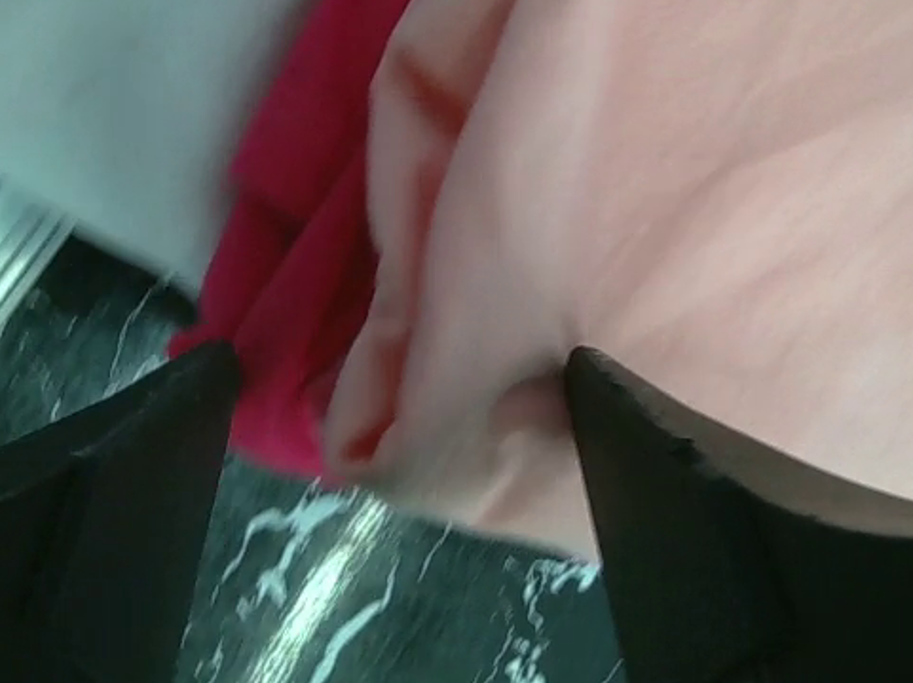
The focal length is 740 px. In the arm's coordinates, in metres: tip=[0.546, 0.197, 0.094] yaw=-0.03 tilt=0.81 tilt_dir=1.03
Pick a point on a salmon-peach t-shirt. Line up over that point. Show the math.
Salmon-peach t-shirt: pixel (710, 131)
Where the gripper would land: (399, 366)
Gap right in the image ≈ 0.064 m
Gap up in the image ≈ 0.048 m
Image right, in the arm's axes = (cos(yaw), sin(yaw)) = (cos(-0.03), sin(-0.03)) = (1.000, -0.030)
Image up, in the arm's axes = (-sin(yaw), cos(yaw)) = (0.030, 1.000)
Move = gap right × image right + gap up × image up = 0.064 × (1.000, -0.030) + 0.048 × (0.030, 1.000) = (0.065, 0.046) m
New position = tip + move = (0.546, 0.197) + (0.065, 0.046) = (0.611, 0.243) m
Length of the move = √(0.065² + 0.046²) = 0.080 m
Lined up before moving (within 0.02 m)? 0.080 ≥ 0.02, so no
